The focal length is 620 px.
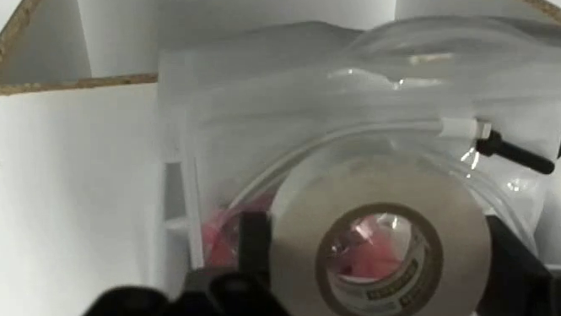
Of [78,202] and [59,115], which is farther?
[78,202]

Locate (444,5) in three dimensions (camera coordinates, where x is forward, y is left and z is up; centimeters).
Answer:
(48.4, -12.2, 11.3)

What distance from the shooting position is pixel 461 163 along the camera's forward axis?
0.787 ft

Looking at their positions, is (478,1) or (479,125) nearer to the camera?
(479,125)

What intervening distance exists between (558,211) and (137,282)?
21.1 centimetres

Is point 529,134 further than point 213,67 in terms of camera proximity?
Yes

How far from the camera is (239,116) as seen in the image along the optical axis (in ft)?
0.66

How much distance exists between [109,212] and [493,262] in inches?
8.29

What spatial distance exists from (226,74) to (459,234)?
0.09 m

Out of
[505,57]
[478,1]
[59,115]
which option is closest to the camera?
[505,57]

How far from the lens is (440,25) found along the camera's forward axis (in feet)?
0.59

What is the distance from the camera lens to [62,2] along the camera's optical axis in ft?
1.57

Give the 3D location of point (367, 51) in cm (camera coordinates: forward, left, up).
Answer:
(17.9, -2.4, 3.0)

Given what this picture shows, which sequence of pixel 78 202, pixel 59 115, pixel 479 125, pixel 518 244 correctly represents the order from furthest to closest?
1. pixel 78 202
2. pixel 59 115
3. pixel 479 125
4. pixel 518 244

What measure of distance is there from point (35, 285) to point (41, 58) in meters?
0.15

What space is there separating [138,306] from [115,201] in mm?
204

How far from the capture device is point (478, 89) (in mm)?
224

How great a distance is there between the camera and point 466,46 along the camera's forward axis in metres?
0.18

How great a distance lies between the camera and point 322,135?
20.8 cm

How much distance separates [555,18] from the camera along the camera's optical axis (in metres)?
0.34

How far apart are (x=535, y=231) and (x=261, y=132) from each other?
13.1 centimetres

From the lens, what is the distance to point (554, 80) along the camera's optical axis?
0.22 meters

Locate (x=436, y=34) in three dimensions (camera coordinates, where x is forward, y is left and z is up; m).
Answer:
(0.178, -0.043, 0.034)
